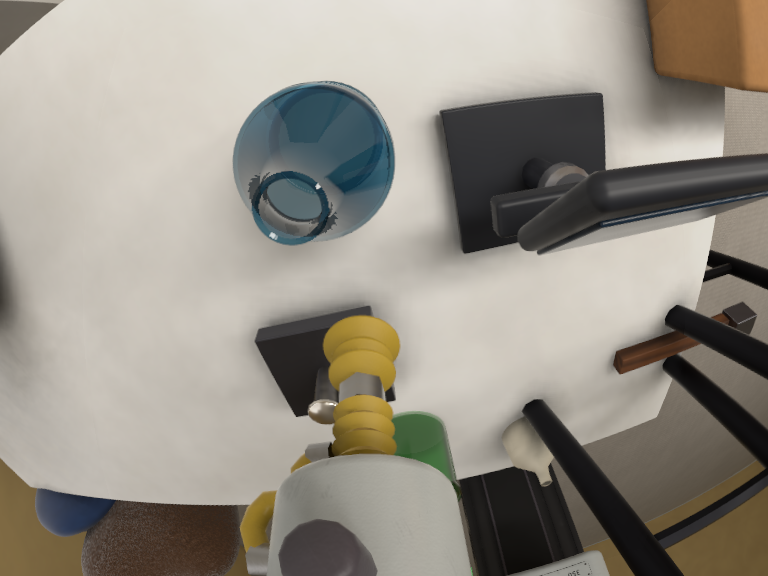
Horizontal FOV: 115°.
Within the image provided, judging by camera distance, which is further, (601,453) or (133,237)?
(601,453)

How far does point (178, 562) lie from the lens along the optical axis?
23.56 inches

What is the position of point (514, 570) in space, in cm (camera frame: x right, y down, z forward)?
(34.6, 74.8, 78.4)

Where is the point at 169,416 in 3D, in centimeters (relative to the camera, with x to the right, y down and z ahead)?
(-30.6, 18.3, 46.8)

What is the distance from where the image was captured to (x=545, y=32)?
0.255 metres

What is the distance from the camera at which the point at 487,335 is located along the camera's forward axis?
0.417 metres

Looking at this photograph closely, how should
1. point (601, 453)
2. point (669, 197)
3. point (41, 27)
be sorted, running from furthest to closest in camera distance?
point (601, 453), point (41, 27), point (669, 197)

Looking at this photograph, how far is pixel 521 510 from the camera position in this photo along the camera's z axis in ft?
3.057

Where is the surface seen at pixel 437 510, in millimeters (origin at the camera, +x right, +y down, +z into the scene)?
(10, 40, 60)

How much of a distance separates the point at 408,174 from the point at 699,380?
473 millimetres

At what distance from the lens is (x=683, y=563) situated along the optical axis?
245.3cm

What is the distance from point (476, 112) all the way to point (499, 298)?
0.195 meters

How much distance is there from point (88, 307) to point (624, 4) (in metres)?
0.657

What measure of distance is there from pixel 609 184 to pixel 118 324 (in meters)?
0.484

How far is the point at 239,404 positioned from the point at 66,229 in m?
0.302

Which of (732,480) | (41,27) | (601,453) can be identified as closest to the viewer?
(41,27)

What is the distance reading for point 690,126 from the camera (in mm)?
294

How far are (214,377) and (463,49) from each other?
0.438m

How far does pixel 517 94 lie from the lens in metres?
0.285

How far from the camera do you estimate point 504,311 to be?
40.1 cm

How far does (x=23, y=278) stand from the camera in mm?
339

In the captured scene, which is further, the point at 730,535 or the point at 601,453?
the point at 730,535

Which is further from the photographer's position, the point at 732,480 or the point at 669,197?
the point at 732,480
